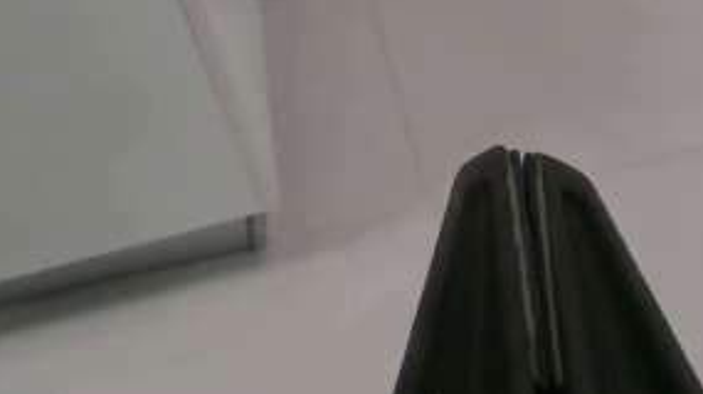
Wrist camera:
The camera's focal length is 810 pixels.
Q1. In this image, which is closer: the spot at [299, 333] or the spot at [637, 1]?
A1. the spot at [299, 333]

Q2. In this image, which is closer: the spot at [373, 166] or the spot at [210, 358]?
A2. the spot at [210, 358]

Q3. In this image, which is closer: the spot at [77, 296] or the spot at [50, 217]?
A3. the spot at [50, 217]

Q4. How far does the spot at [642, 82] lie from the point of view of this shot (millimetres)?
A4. 1046mm

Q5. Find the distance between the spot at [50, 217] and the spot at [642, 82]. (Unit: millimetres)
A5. 738mm

